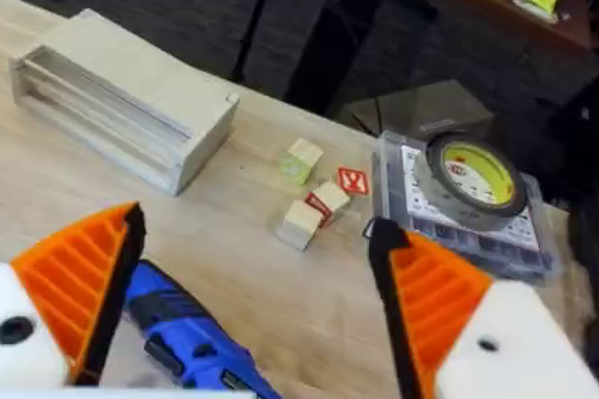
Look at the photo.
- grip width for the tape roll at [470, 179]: 11 centimetres
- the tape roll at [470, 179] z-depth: 56 centimetres
